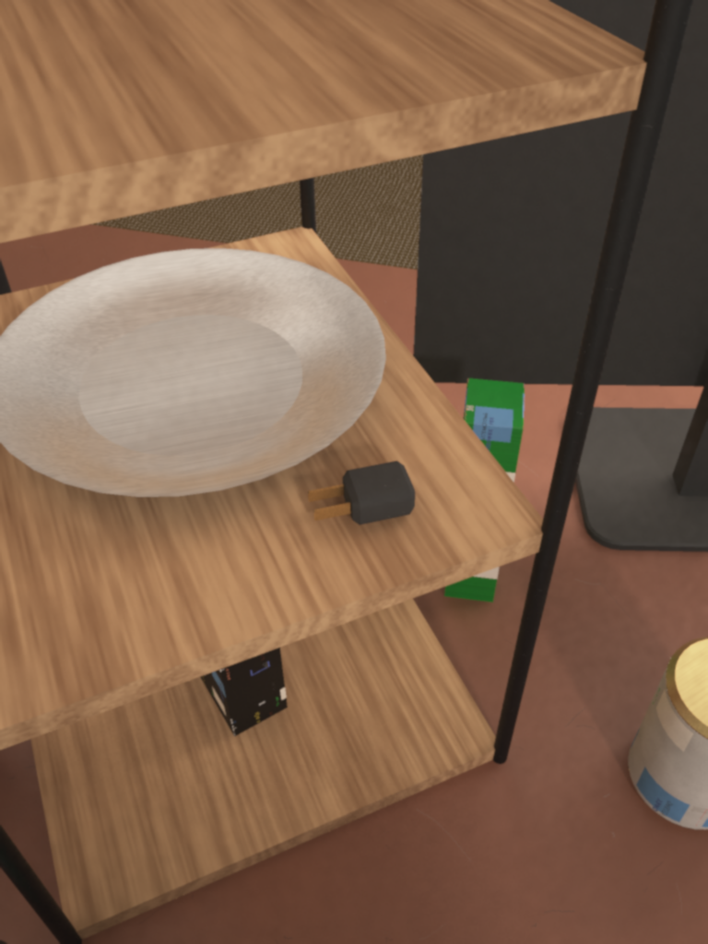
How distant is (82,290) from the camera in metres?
0.530

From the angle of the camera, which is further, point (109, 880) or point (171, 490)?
point (109, 880)

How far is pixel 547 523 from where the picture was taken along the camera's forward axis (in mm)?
407

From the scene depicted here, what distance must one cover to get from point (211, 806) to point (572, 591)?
31.4 cm

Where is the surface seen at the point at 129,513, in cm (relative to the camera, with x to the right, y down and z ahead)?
(-11.0, 2.1, 42.5)

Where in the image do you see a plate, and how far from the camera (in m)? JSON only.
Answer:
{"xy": [186, 371], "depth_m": 0.497}

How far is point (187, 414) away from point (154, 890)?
280 millimetres

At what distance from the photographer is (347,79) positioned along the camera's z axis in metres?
0.254

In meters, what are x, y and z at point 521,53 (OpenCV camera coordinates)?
(0.052, -0.129, 0.267)

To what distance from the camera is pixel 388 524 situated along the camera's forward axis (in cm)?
41.9

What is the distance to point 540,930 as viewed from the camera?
502 millimetres

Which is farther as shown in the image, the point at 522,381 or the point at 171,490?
the point at 522,381

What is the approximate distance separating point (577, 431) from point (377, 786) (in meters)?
0.297

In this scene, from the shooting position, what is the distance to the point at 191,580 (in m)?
0.396

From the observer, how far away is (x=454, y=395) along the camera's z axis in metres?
0.843

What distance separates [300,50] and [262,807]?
1.436 ft

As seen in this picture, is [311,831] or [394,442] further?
[311,831]

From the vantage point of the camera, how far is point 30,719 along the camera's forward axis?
0.348 m
